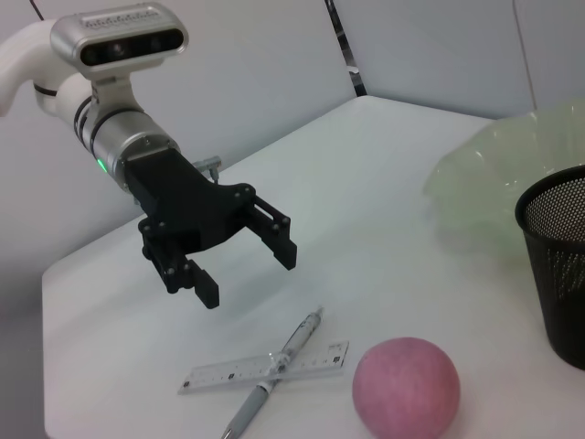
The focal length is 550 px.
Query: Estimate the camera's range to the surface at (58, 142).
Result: ~84.5 cm.
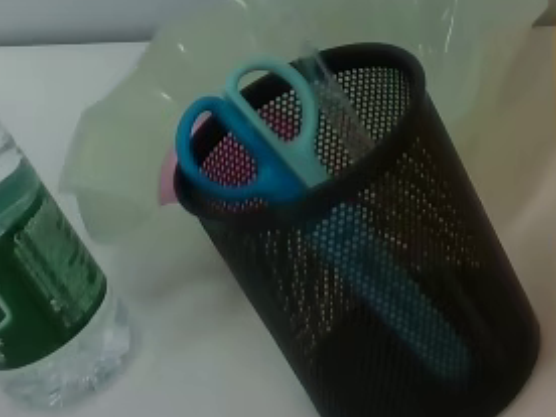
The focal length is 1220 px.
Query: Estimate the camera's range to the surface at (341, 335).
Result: ~37.1 cm.
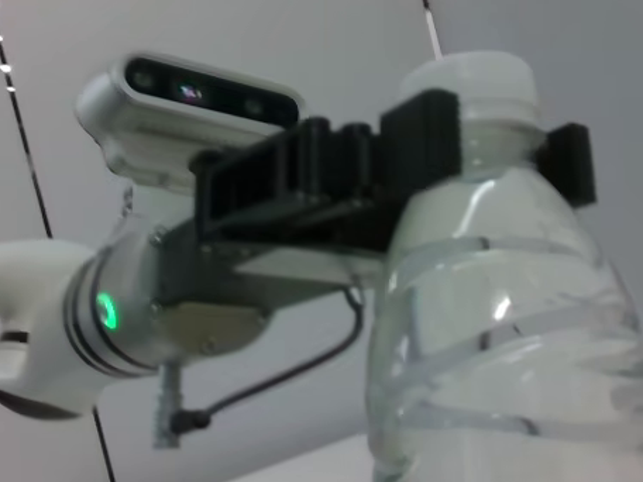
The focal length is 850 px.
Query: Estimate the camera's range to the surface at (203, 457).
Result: ~82.2 cm.
